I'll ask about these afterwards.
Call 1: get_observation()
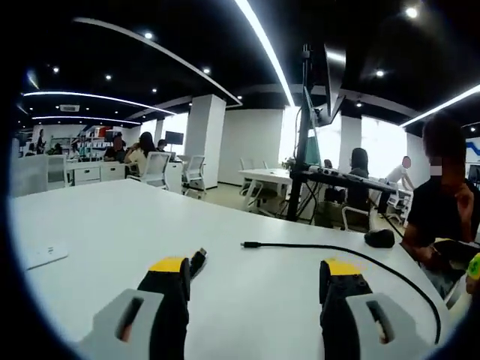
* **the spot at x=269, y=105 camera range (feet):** 14.8
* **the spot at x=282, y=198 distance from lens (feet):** 9.1
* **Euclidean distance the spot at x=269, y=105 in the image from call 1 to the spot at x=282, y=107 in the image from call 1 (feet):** 1.4
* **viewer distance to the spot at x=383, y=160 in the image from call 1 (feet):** 11.1
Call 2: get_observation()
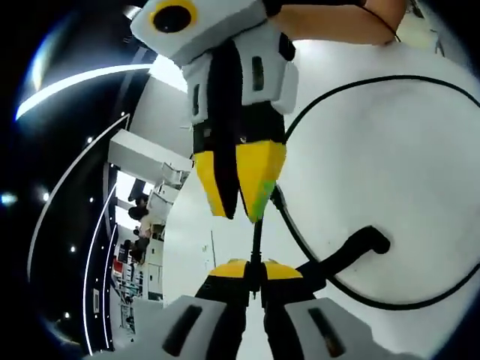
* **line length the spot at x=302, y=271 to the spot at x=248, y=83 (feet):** 0.6
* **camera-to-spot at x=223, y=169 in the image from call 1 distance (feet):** 17.2
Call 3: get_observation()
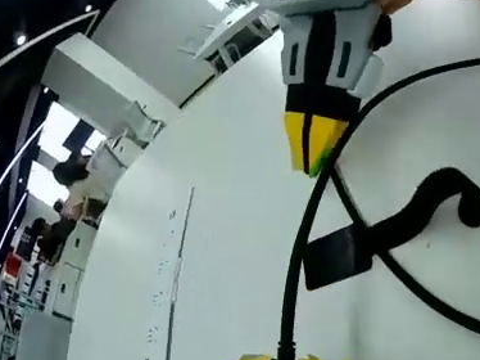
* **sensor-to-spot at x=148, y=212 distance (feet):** 1.6
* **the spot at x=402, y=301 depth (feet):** 0.4
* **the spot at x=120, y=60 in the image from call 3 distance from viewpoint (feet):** 15.2
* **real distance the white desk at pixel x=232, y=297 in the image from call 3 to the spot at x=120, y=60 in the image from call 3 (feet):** 18.4
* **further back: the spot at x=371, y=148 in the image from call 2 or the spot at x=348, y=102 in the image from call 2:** spot at x=348, y=102 in the image from call 2
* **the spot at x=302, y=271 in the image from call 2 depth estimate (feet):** 0.5
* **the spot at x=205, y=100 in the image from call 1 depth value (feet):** 12.1
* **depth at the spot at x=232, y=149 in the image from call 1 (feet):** 16.7
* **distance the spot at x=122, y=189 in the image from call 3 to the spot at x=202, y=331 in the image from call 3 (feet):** 2.5
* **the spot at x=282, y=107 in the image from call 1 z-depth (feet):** 14.4
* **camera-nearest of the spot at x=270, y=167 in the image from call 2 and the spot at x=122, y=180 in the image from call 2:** spot at x=270, y=167 in the image from call 2
